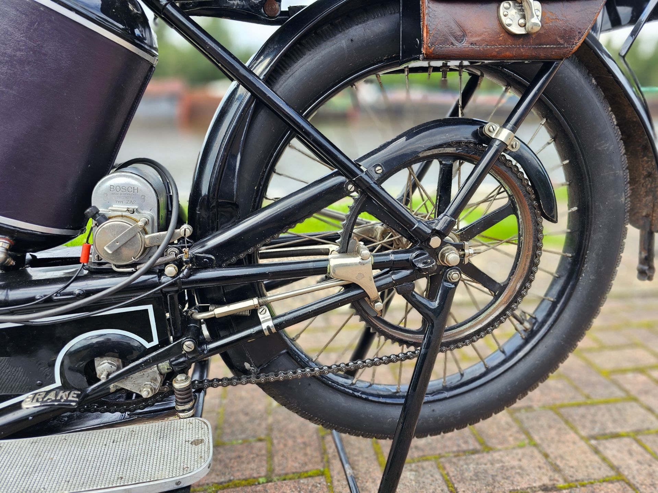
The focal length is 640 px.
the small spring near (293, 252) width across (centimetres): 1.3
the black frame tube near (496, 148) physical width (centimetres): 2.1
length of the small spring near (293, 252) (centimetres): 11.8
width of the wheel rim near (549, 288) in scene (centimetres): 52.9
